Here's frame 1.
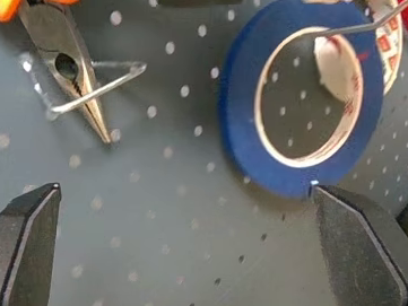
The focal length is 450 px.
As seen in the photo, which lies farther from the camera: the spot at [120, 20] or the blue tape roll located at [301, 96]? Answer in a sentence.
Seen from the camera, of the spot at [120, 20] and the blue tape roll located at [301, 96] the further one is the blue tape roll located at [301, 96].

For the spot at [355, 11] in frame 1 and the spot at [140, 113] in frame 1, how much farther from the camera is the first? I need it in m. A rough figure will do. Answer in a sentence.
The spot at [355, 11] in frame 1 is more remote from the camera than the spot at [140, 113] in frame 1 by 0.10 m.

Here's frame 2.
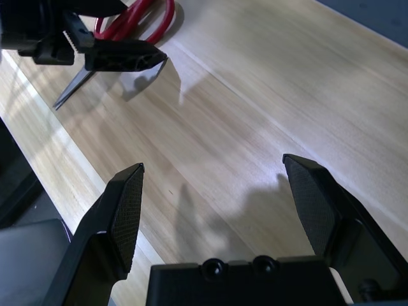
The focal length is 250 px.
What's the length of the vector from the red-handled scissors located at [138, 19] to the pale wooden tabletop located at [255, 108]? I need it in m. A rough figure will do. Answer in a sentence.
The pale wooden tabletop located at [255, 108] lies at a distance from the red-handled scissors located at [138, 19] of about 0.17 m.

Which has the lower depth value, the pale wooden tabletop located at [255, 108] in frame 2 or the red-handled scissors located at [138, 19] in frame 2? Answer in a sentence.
Of the pale wooden tabletop located at [255, 108] in frame 2 and the red-handled scissors located at [138, 19] in frame 2, nearest the camera position is the pale wooden tabletop.

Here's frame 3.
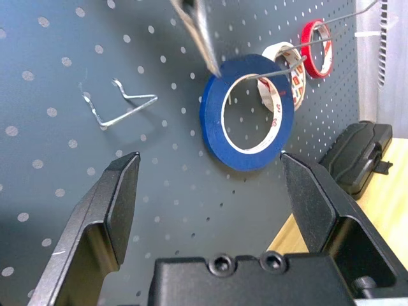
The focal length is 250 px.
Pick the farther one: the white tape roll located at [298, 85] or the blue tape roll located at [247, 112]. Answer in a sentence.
Of the white tape roll located at [298, 85] and the blue tape roll located at [247, 112], the one farther from the camera is the white tape roll.

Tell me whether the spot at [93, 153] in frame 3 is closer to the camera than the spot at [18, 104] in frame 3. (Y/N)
N

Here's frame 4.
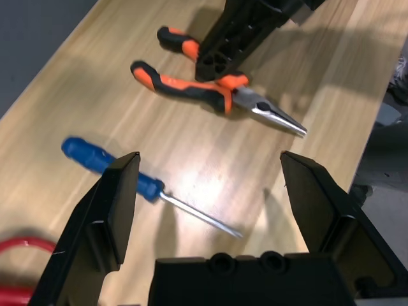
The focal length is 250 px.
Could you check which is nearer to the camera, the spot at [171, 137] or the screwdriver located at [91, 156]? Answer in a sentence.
Between the screwdriver located at [91, 156] and the spot at [171, 137], the nearer to the camera turns out to be the screwdriver located at [91, 156].

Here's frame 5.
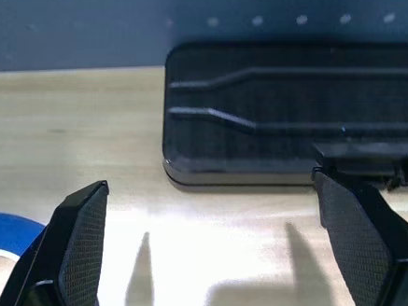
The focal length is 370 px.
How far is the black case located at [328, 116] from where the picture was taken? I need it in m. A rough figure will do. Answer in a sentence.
In camera coordinates, the black case located at [328, 116] has a depth of 0.21 m.

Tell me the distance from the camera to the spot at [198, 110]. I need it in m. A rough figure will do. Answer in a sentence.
The photo places the spot at [198, 110] at a depth of 0.21 m.

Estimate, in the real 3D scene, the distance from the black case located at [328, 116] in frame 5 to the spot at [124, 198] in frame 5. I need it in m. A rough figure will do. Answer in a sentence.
The actual distance between the black case located at [328, 116] in frame 5 and the spot at [124, 198] in frame 5 is close to 0.13 m.

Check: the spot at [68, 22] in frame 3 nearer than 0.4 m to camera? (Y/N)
Y

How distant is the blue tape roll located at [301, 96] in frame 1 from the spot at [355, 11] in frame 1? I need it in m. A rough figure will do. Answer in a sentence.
Going straight from the spot at [355, 11] in frame 1 to the blue tape roll located at [301, 96] in frame 1 covers 0.07 m.

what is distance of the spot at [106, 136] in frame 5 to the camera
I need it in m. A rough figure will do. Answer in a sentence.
From where the picture was taken, the spot at [106, 136] in frame 5 is about 0.23 m away.

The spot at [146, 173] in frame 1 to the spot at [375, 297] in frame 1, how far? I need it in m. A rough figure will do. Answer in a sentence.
The actual distance between the spot at [146, 173] in frame 1 and the spot at [375, 297] in frame 1 is close to 0.16 m.

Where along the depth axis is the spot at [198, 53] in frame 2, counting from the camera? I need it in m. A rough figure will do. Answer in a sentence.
Along the camera's viewing axis, the spot at [198, 53] in frame 2 is 0.24 m out.

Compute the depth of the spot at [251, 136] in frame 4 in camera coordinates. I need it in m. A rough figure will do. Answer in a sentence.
Looking through the camera, the spot at [251, 136] in frame 4 is about 0.23 m away.

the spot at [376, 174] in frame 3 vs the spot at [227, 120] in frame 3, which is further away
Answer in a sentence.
Checking the spot at [376, 174] in frame 3 against the spot at [227, 120] in frame 3, the farther from the camera turns out to be the spot at [376, 174] in frame 3.

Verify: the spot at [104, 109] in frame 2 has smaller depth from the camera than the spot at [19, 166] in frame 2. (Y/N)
Y

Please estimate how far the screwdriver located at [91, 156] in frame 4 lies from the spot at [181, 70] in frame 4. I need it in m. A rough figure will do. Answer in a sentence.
The screwdriver located at [91, 156] in frame 4 and the spot at [181, 70] in frame 4 are 0.12 m apart.

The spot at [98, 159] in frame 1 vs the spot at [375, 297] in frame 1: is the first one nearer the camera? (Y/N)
N

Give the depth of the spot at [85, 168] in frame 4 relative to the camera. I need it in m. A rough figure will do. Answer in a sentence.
The spot at [85, 168] in frame 4 is at a depth of 0.23 m.

